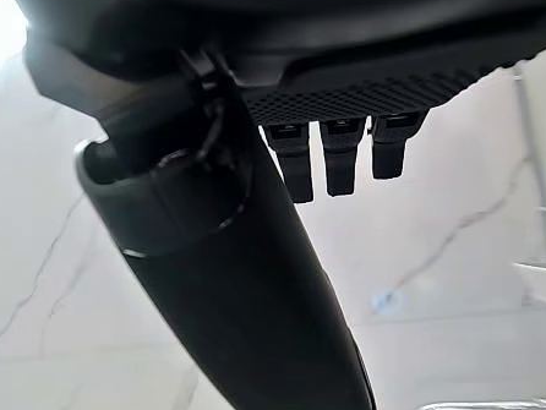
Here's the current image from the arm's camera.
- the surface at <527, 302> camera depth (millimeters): 569
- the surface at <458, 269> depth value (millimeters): 614
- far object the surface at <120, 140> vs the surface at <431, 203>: surface at <431, 203>
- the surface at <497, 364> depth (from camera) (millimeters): 572
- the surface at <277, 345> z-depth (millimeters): 66
